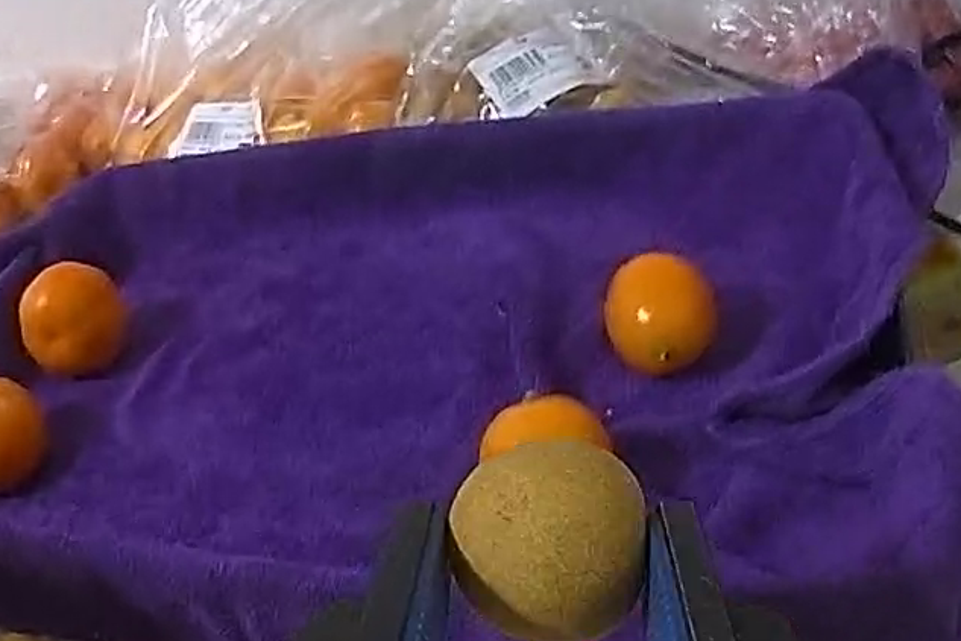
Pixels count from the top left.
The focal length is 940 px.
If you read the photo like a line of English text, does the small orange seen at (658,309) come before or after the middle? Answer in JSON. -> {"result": "after"}
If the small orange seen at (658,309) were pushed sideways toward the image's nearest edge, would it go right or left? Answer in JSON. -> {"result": "right"}
